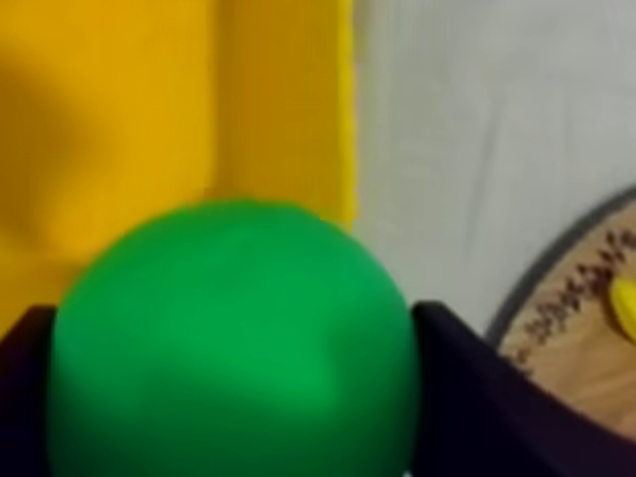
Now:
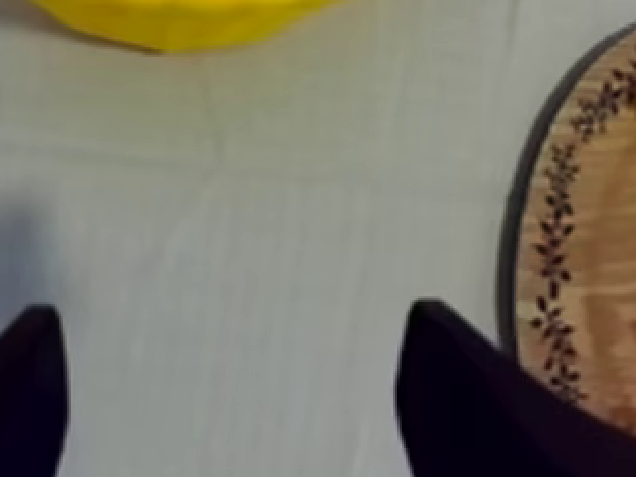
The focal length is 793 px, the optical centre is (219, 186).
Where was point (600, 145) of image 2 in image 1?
[557, 344]
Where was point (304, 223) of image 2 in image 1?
hidden
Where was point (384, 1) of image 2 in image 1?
hidden
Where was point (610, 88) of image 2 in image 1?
[573, 285]
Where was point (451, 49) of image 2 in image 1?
[404, 259]
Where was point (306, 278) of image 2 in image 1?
out of view
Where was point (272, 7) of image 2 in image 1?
hidden
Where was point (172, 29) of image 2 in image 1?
hidden
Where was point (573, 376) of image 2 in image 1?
out of view
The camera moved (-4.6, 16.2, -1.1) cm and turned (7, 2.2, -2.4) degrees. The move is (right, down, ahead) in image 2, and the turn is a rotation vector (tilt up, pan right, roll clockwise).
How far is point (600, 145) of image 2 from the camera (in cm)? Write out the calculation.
Match in image 1: (557, 344)
Lens distortion: too large to triangulate
Depth ≈ 39.7 cm
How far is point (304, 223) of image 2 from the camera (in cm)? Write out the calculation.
Match in image 1: hidden, so can't triangulate
Depth ≈ 38.5 cm
